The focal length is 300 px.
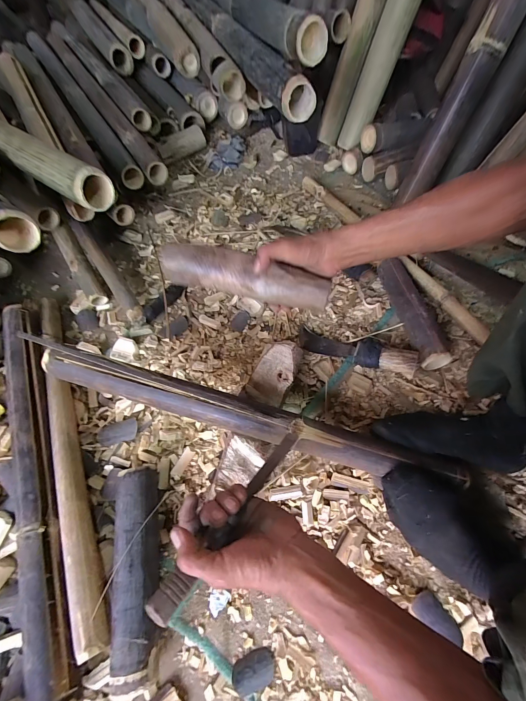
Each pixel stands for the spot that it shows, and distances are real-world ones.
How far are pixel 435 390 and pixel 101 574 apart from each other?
2.008 ft

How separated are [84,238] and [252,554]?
743 mm

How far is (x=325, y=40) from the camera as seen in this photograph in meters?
0.559

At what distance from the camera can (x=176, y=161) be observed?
0.942m

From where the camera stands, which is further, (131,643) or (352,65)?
(352,65)

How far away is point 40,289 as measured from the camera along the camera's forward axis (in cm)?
74.9

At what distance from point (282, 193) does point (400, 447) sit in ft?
2.407

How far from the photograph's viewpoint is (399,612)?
0.236m

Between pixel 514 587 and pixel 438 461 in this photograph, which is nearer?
pixel 514 587

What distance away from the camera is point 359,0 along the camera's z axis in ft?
2.473

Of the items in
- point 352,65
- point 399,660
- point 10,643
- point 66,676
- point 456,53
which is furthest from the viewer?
point 456,53

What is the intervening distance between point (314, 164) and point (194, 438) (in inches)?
33.56

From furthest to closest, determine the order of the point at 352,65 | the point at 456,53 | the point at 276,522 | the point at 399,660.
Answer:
the point at 456,53 → the point at 352,65 → the point at 276,522 → the point at 399,660

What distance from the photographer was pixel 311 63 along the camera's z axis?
573mm

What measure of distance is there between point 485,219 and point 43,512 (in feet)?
2.328

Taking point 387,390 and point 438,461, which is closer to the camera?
point 438,461

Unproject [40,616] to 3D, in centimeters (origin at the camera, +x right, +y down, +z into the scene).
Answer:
(-27.8, 34.0, 36.5)

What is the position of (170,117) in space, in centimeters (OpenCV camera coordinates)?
(-26.2, -67.6, 96.8)

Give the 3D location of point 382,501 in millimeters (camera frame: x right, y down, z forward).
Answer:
(194, 247, 445)

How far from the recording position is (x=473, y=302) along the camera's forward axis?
627 mm

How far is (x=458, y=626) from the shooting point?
0.350 metres

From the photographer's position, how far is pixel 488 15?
548 mm

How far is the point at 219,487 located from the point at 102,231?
662mm
